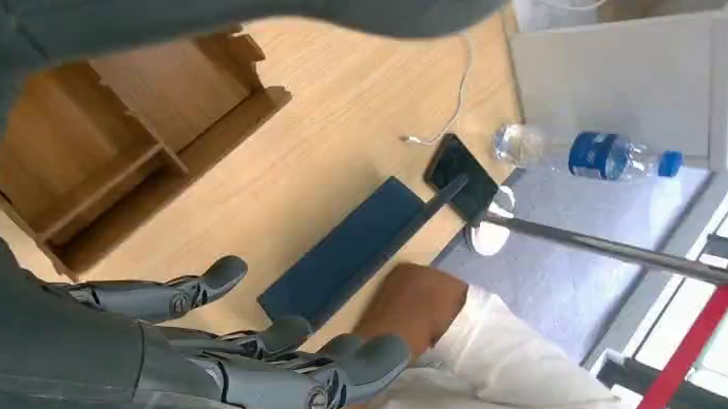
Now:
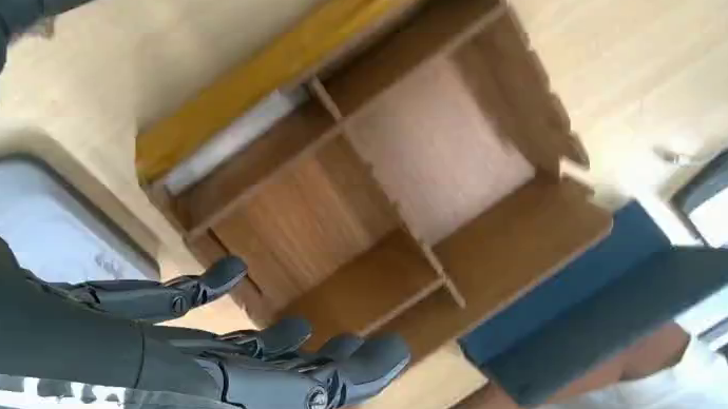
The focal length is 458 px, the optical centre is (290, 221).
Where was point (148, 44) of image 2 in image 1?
out of view
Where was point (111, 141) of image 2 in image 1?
out of view
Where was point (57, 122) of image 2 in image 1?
out of view
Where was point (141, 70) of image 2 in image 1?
out of view
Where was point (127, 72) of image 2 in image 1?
out of view
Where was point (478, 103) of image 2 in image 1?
out of view
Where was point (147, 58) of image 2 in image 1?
out of view
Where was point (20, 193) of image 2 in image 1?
out of view
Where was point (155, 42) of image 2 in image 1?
out of view
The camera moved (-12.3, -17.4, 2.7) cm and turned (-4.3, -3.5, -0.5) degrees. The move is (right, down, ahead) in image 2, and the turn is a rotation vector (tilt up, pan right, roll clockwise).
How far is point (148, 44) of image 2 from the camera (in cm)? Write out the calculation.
Match in image 1: out of view, so can't triangulate
Depth by eye ≈ 26.8 cm
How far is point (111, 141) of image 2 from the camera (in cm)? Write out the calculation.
Match in image 1: out of view, so can't triangulate
Depth by eye ≈ 29.2 cm
